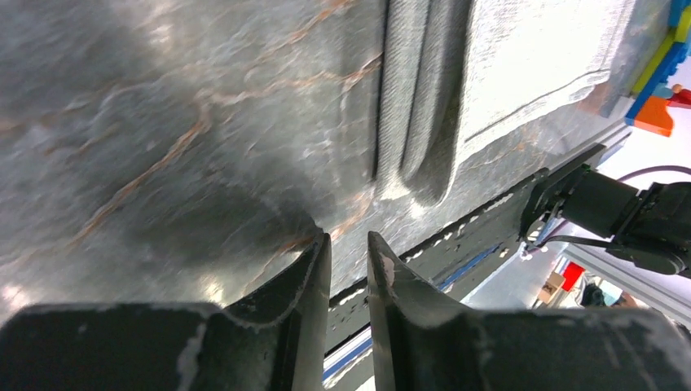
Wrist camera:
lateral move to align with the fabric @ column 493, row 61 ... 7cm right
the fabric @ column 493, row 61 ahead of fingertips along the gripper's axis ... 8cm
